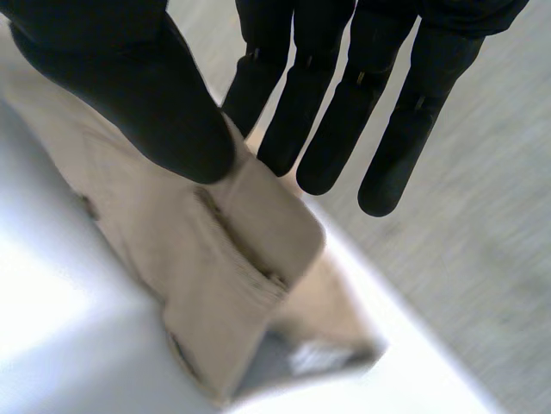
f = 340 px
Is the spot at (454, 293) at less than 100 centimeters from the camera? Yes.
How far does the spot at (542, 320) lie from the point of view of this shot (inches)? 18.3 inches.
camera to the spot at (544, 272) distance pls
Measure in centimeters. 46.3 centimeters.
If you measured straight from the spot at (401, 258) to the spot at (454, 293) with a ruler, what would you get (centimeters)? 9.2 centimeters.
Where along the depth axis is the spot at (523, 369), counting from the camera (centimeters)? 47.8 centimeters.
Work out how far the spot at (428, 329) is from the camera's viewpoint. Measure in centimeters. 53.8 centimeters.
